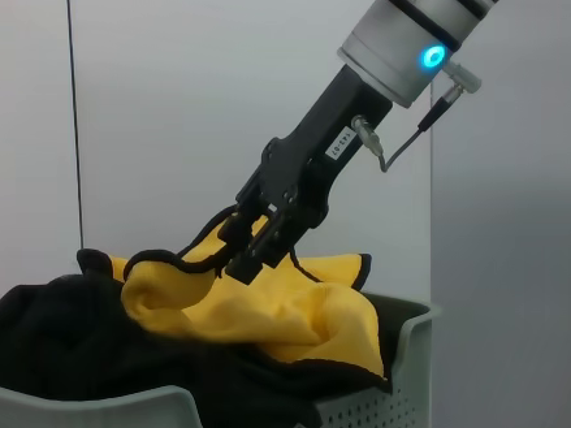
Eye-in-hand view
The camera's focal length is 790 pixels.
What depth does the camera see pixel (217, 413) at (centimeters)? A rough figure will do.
47 cm
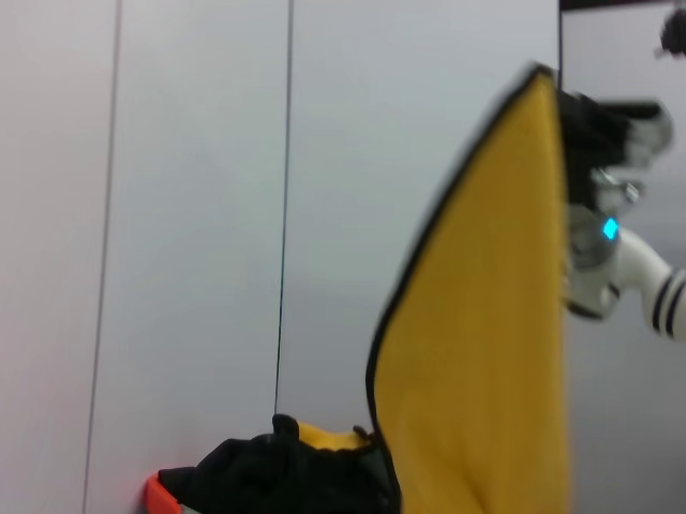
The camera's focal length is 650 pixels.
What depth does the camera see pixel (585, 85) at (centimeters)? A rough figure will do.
158 cm
